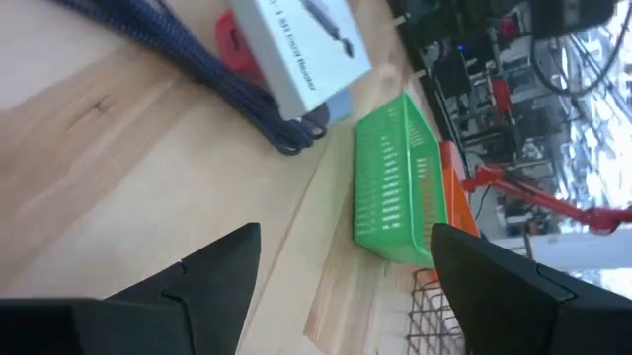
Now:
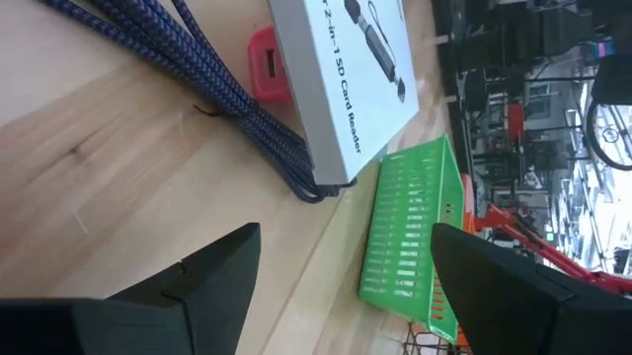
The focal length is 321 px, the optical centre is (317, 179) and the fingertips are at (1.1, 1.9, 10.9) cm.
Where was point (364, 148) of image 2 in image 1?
[319, 87]
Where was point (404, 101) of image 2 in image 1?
[353, 58]
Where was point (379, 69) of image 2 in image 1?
[321, 28]
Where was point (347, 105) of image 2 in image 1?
[295, 53]
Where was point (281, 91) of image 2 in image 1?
[247, 60]
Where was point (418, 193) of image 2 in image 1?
[389, 144]
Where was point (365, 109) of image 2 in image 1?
[314, 59]
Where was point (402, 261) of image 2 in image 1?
[385, 202]
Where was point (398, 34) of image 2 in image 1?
[338, 6]
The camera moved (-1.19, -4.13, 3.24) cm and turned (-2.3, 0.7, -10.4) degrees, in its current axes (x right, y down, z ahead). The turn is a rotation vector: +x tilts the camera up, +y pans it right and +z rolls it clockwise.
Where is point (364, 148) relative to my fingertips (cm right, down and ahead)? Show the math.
Same point in image 1: (319, 87)
Lens distortion: small
Without the rotation = (319, 87) rotated by (2.3, -0.7, 10.4) degrees = (333, 75)
Parallax in y = 75 - 148 = -73 px
Pixels from centre = 75 - 179 = -104 px
Depth = (focal length × move down - pixels from centre × move ahead) / parallax = (321 × (-4.13) - (-104) × 3.24) / (-73) = (-1325.73 - (-336.96)) / (-73) = -988.77 / (-73) = 13.5 cm
Right of the camera = (x - centre x) × depth / focal length = (364 - 317) × 13.5 / 321 = 2.0 cm
Down from the camera = (y - centre y) × depth / focal length = (148 - 179) × 13.5 / 321 = -1.3 cm
Offset = (right, down, depth) - fingertips = (2.0, -1.3, 13.5) - (1.1, 1.9, 10.9) = (0.9, -3.2, 2.6) cm
Between the fingers? no
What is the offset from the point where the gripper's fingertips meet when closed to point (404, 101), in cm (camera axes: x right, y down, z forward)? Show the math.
Same point in image 1: (353, 58)
Lens distortion: small
Without the rotation = (353, 58) rotated by (2.3, -0.7, 10.4) degrees = (372, 52)
Parallax in y = 52 - 101 = -49 px
Pixels from centre = 52 - 179 = -127 px
Depth = (focal length × move down - pixels from centre × move ahead) / parallax = (321 × (-4.13) - (-127) × 3.24) / (-49) = (-1325.73 - (-411.48)) / (-49) = -914.25 / (-49) = 18.7 cm
Right of the camera = (x - centre x) × depth / focal length = (404 - 317) × 18.7 / 321 = 5.1 cm
Down from the camera = (y - centre y) × depth / focal length = (101 - 179) × 18.7 / 321 = -4.5 cm
Offset = (right, down, depth) - fingertips = (5.1, -4.5, 18.7) - (1.1, 1.9, 10.9) = (4.0, -6.4, 7.8) cm
Between the fingers? no
